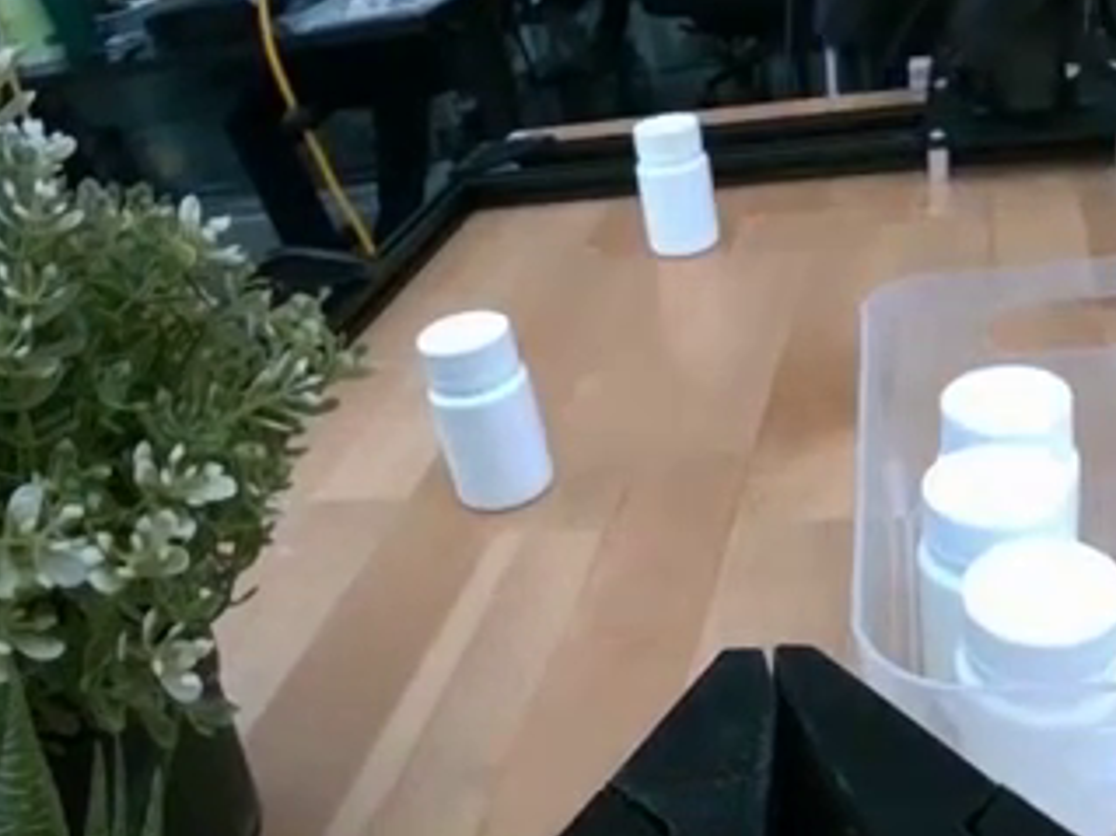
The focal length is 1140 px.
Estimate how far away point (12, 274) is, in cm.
21.3
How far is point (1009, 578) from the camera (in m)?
0.260
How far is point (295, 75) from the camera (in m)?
2.245
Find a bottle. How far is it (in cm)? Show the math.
Pixel: (474, 372)
Edges: (458, 317), (512, 506)
Span in the image = sqrt((512 - 458)**2 + (506 - 317)**2) = 197 px
Actual span ~ 7.7 cm
Distance = focal length * actual span / span in the image = 1140 * 7.7 / 197 = 44.6 cm
